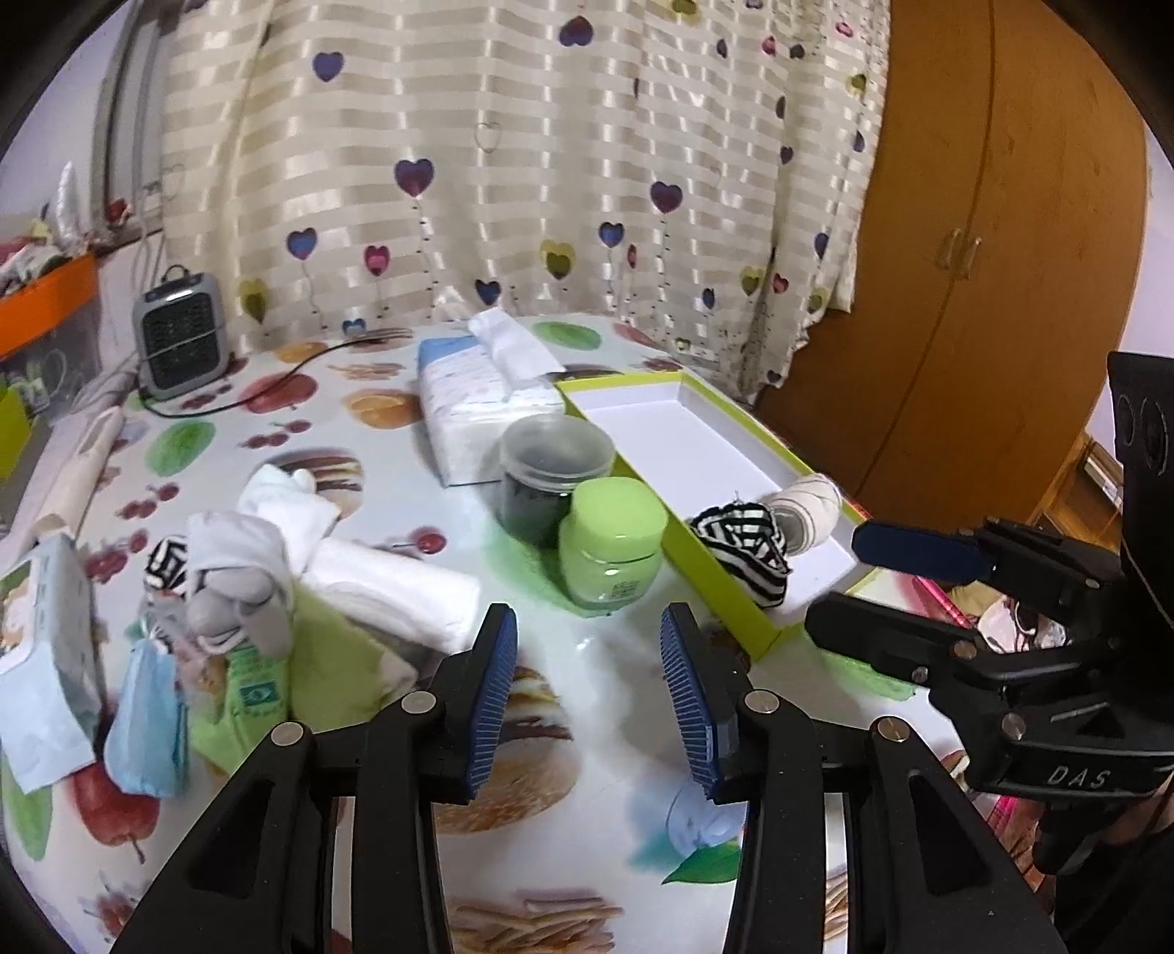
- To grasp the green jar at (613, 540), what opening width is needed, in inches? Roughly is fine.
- 2 inches
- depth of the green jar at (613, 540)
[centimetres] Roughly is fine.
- 22 centimetres
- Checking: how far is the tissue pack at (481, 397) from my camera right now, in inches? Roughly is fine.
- 11 inches
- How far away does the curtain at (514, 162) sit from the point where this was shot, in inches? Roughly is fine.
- 22 inches
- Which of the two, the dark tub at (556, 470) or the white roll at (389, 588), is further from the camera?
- the dark tub
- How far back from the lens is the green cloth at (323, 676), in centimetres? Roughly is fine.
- 16 centimetres
